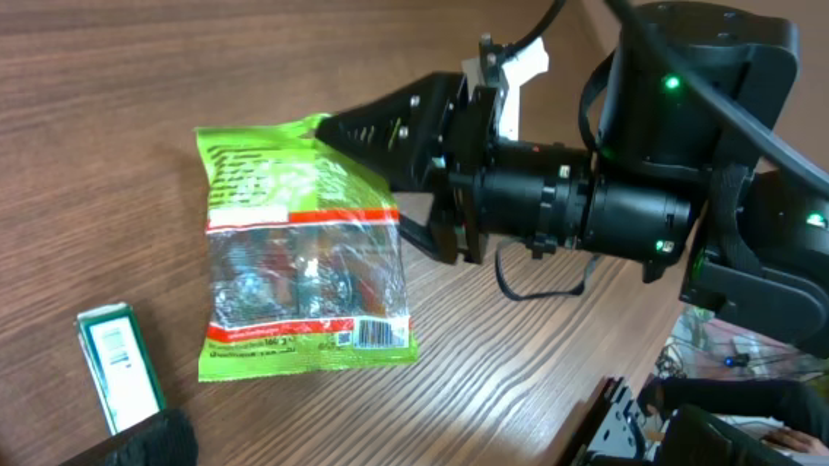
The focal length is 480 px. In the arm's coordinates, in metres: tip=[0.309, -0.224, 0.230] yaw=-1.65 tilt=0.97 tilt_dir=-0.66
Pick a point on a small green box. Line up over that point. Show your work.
Small green box: at (108, 329)
Where the gripper would land: (170, 415)
Error right in the image ≈ -0.042 m
Error up in the image ≈ 0.042 m
Image right, in the arm's axes = (cos(yaw), sin(yaw)) = (cos(-1.65), sin(-1.65)) = (-0.079, -0.997)
Image up, in the arm's axes = (-sin(yaw), cos(yaw)) = (0.997, -0.079)
Move = error right × image right + error up × image up = -0.042 × (-0.079, -0.997) + 0.042 × (0.997, -0.079) = (0.045, 0.039) m
New position = tip + move = (0.309, -0.224) + (0.045, 0.039) = (0.354, -0.185) m
Length of the move = √(0.045² + 0.039²) = 0.060 m
Lined up before the move (within 0.02 m)? 0.060 ≥ 0.02, so no
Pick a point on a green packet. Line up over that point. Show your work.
Green packet: at (317, 199)
Where the gripper would land: (170, 415)
Error right in the image ≈ 0.043 m
Error up in the image ≈ 0.122 m
Image right, in the arm's axes = (cos(yaw), sin(yaw)) = (cos(-1.65), sin(-1.65)) = (-0.079, -0.997)
Image up, in the arm's axes = (-sin(yaw), cos(yaw)) = (0.997, -0.079)
Move = error right × image right + error up × image up = 0.043 × (-0.079, -0.997) + 0.122 × (0.997, -0.079) = (0.118, -0.053) m
New position = tip + move = (0.309, -0.224) + (0.118, -0.053) = (0.427, -0.277) m
Length of the move = √(0.118² + (-0.053)²) = 0.129 m
Lined up before the move (within 0.02 m)? 0.129 ≥ 0.02, so no
